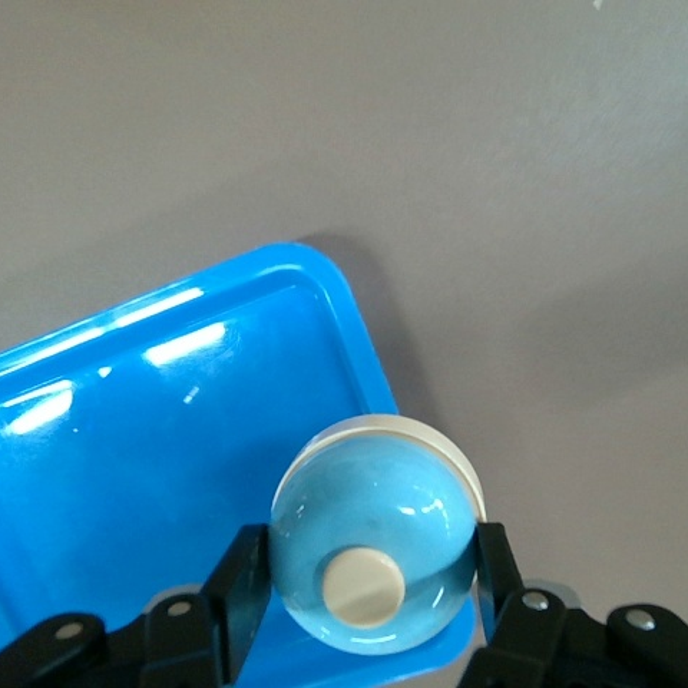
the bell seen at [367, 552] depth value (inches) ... 5.0
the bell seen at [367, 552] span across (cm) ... 5.2
